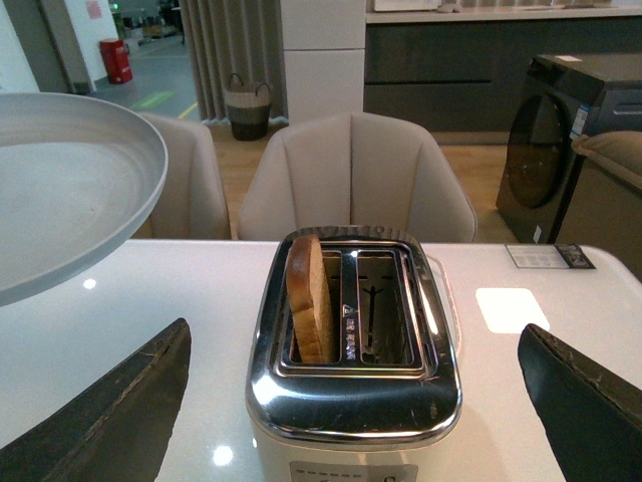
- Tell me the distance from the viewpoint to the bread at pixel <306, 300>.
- 31.0 cm
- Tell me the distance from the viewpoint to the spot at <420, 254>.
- 40.9 cm
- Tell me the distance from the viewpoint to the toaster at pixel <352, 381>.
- 27.8 cm
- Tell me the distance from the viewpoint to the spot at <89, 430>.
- 6.4 cm
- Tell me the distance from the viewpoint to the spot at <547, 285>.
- 67.0 cm
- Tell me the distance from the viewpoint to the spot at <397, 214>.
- 92.2 cm
